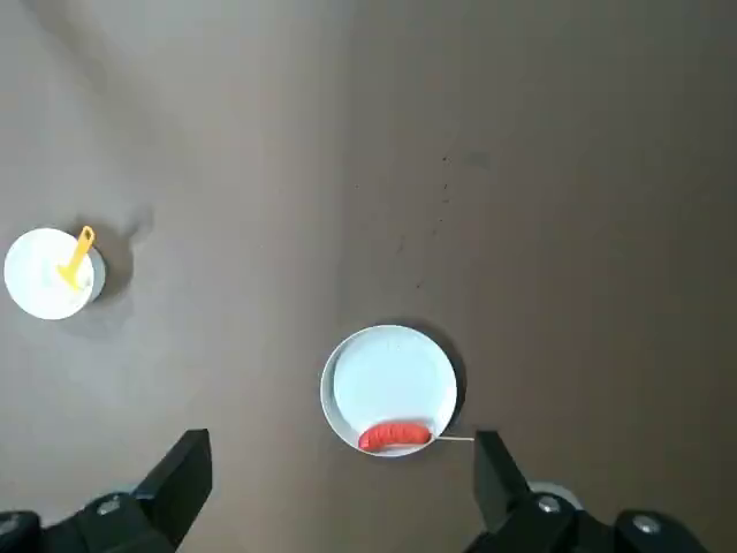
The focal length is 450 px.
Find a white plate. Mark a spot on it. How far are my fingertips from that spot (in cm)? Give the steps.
Where the fingertips would meet: at (345, 434), depth ≈ 15.6 cm
White plate: at (387, 373), depth ≈ 61.2 cm
Ahead = object depth − fingertip depth = 61.2 − 15.6 = 45.6 cm
Right of the fingertips ≈ 3.2 cm
Down from the fingertips ≈ 7.6 cm
Straight-line distance = √(ahead² + right² + down²) = √(45.6² + 3.2² + 7.6²) = 46.3 cm
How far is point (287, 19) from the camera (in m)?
0.582
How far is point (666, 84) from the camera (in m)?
0.571
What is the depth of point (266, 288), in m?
0.613
